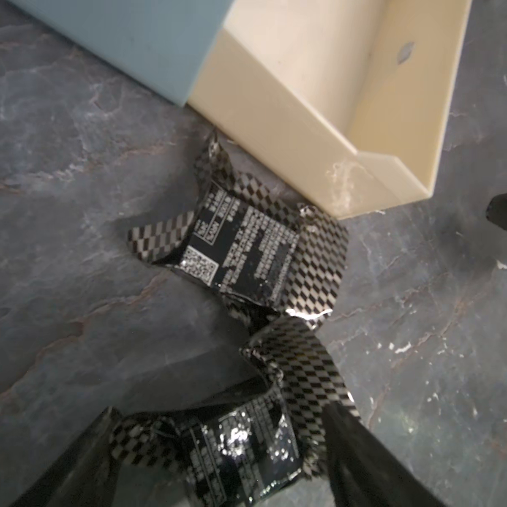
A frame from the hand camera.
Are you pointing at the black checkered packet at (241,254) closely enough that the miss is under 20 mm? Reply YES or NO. NO
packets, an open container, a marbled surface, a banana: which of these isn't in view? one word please banana
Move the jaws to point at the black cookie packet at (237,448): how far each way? Right by 4 mm, down by 4 mm
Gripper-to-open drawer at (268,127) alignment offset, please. Right by 16 mm, up by 81 mm
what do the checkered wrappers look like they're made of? they look like they're made of thin, shiny plastic.
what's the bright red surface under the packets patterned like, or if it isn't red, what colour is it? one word grey
